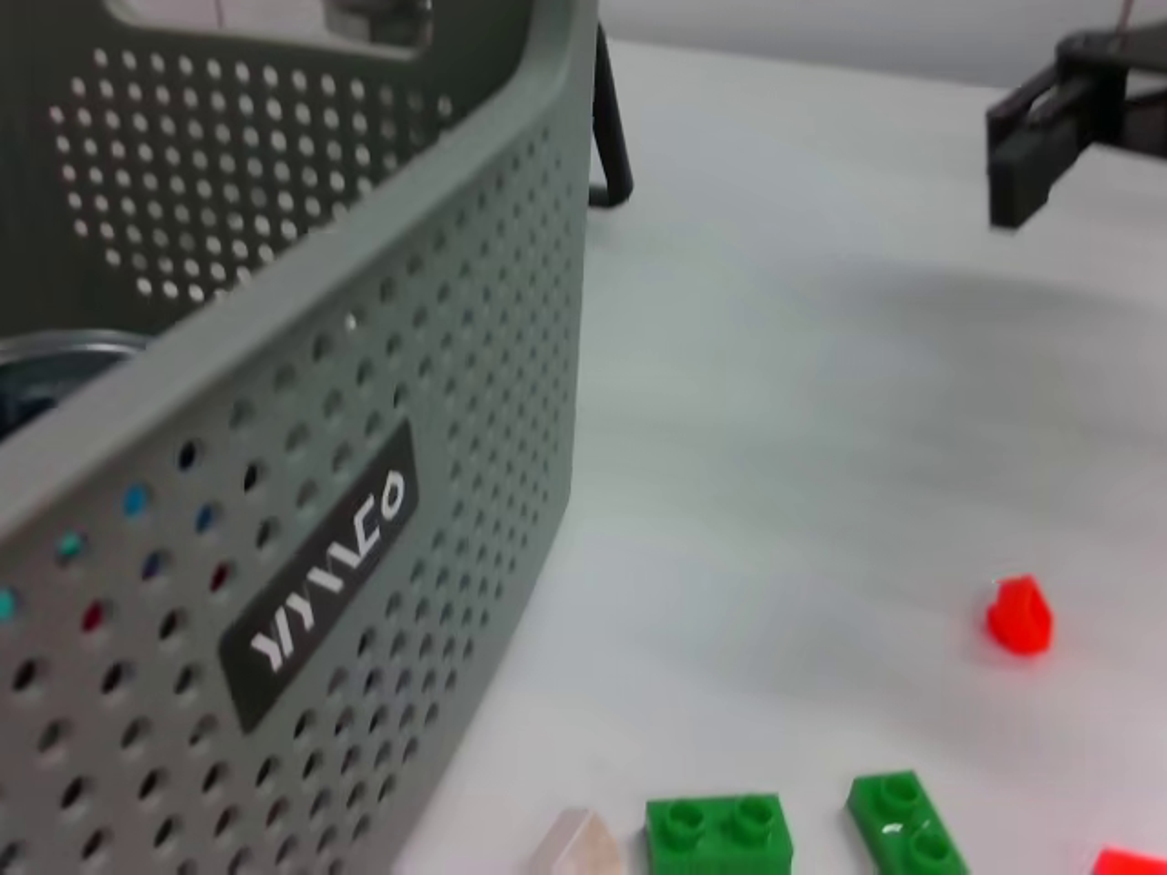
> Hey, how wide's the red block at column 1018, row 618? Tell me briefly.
Around 18 mm, I'd say.
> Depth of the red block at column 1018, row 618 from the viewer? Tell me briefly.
The camera is 309 mm from the red block at column 1018, row 618.
